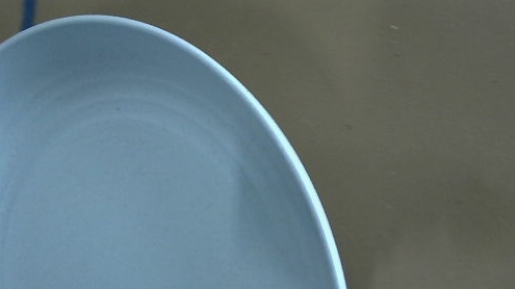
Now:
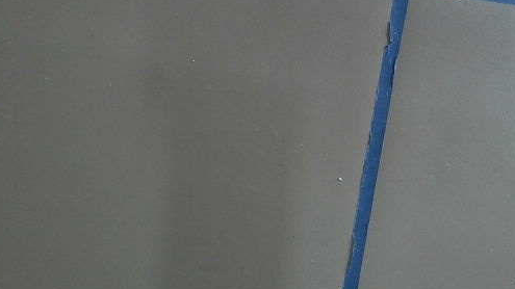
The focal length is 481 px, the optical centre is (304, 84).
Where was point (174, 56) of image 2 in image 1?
[498, 149]
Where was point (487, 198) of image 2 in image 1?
out of view
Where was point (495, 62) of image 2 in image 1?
out of view
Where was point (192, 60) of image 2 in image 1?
out of view
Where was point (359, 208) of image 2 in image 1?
out of view
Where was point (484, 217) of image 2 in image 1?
out of view
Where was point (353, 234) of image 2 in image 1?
out of view
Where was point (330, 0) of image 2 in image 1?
out of view
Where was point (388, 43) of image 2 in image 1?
out of view
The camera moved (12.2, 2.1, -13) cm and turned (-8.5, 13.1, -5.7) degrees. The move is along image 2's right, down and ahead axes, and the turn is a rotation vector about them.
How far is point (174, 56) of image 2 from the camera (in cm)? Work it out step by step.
Match in image 1: (498, 149)
Lens distortion: small
Corrected for the turn = (498, 149) rotated by (8.5, -13.1, 5.7) degrees = (374, 88)
Shift in x = 374 - 174 = 200 px
Pixels from centre = 374 - 304 = 70 px
Depth = (focal length × move right - pixels from centre × move ahead) / shift = (481 × 12.2 - 70 × (-13)) / 200 = (5868.2 - (-910)) / 200 = 6778.2 / 200 = 33.9 cm
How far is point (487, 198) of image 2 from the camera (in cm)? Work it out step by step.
Match in image 1: out of view, so can't triangulate
Estimated depth ≈ 32.7 cm
